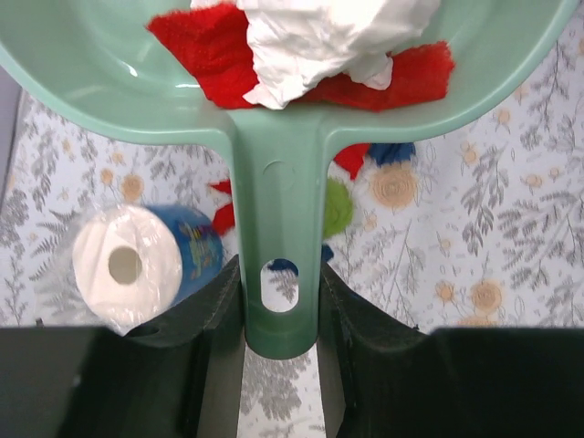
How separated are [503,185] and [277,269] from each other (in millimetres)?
242

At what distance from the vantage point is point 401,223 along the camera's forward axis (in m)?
0.365

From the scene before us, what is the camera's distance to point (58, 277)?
1.501ft

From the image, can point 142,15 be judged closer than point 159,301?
Yes

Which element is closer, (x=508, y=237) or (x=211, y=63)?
(x=211, y=63)

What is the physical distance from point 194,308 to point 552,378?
0.073 metres

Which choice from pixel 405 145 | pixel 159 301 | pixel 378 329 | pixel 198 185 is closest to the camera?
pixel 378 329

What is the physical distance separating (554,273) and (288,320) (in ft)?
1.100

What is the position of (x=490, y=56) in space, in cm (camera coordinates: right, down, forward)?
(5.4, -4.4, 9.3)

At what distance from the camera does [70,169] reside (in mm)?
447

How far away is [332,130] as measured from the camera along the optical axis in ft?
0.293

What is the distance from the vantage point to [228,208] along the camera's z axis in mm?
397

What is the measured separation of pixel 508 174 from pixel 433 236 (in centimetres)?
9.1

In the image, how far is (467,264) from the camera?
0.354m

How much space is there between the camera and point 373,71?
0.305 ft

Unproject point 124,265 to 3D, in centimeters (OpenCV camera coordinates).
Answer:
(-14.3, 3.8, 31.9)

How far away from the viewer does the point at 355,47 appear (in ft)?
0.254
